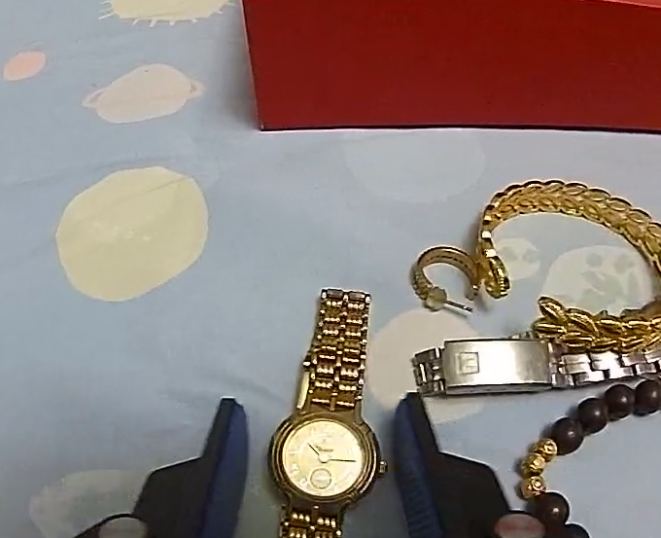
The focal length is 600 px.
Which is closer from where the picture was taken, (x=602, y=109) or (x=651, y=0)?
(x=602, y=109)

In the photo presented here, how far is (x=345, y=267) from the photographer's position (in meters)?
0.15

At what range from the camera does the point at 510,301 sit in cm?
14.6

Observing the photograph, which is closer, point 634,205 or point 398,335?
point 398,335

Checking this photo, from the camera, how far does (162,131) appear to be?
18.8 cm

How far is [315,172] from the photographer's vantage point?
6.87 inches

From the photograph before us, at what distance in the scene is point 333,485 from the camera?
0.11 meters

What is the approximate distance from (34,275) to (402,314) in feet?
0.33

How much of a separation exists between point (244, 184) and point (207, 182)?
1.1 cm

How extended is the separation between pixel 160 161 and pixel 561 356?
12.7cm

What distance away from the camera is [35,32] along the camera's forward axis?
0.776 ft

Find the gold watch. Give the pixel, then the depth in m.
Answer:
[325,453], 0.117 m

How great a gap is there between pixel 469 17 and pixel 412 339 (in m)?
0.09

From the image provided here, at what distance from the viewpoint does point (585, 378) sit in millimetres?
127

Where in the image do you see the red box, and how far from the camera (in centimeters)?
[517,74], 16.9 centimeters

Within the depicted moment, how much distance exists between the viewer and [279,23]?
15.5cm

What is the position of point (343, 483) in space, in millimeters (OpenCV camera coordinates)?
(3, 42, 114)

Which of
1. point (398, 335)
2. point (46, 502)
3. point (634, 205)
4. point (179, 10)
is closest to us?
point (46, 502)

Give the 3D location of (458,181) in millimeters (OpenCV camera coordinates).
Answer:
(37, -25, 172)
